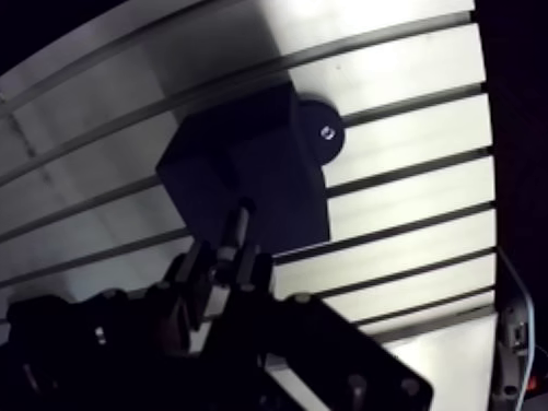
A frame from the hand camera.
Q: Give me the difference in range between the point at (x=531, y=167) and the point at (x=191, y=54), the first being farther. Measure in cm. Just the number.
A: 108.3
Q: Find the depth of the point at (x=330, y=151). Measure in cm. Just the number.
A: 26.6
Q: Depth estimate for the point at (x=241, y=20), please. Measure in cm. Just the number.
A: 23.3
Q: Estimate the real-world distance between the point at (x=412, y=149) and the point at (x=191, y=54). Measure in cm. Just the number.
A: 16.0
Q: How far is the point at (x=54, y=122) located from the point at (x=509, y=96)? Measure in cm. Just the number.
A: 133.3
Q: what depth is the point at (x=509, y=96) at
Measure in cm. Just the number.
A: 118.4
